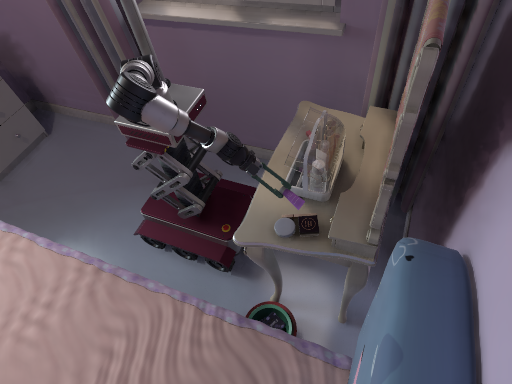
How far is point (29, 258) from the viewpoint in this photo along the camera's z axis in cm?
168.1

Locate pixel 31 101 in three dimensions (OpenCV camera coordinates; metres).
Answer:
(-2.093, -0.844, 3.138)

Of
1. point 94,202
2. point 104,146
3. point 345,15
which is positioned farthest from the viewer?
point 104,146

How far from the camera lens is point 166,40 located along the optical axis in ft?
6.45

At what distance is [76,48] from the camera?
201.4cm

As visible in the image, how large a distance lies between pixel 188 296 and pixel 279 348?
453 mm

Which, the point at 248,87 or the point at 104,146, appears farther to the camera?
the point at 104,146

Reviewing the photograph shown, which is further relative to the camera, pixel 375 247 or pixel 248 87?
pixel 248 87

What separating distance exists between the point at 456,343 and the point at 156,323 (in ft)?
3.80

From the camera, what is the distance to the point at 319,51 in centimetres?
164.7

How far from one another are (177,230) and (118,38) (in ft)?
3.72

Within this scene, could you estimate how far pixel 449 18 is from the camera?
113.5 cm

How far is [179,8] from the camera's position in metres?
1.79

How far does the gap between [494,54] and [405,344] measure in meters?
0.91

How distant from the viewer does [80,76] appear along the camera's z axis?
2567mm

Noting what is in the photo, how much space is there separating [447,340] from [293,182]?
0.84 meters

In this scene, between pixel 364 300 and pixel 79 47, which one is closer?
pixel 364 300

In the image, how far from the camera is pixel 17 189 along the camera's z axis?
258.8 centimetres

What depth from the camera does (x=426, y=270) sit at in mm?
696

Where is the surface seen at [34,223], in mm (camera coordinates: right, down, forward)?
(-1555, 221, 2364)

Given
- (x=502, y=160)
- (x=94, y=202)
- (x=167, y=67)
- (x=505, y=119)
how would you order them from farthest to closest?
(x=94, y=202) > (x=167, y=67) > (x=505, y=119) > (x=502, y=160)

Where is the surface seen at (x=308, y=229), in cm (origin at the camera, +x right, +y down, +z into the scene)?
(18.3, 13.1, 117.2)

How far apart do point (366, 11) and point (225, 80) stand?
35.27 inches
